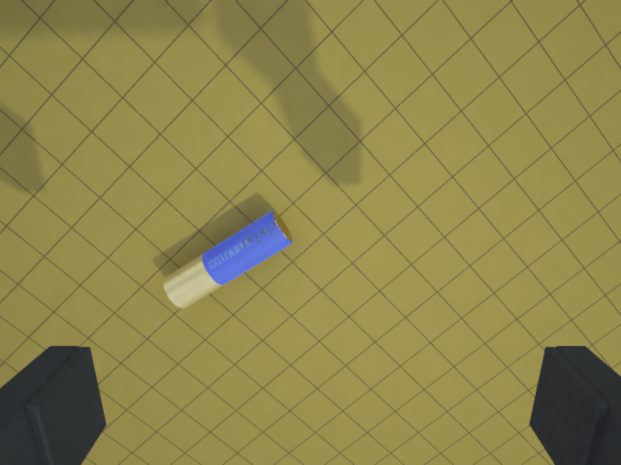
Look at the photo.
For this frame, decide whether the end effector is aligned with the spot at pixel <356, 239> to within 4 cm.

yes

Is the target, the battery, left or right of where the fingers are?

Left, that's it.

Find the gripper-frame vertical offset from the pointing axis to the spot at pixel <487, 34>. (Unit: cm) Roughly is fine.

Roughly 8 cm up.

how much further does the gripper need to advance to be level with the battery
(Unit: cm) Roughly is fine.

About 6 cm.

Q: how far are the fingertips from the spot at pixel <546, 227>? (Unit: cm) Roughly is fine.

12 cm from the fingertips.

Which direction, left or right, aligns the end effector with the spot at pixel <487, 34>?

The spot at pixel <487, 34>? right.

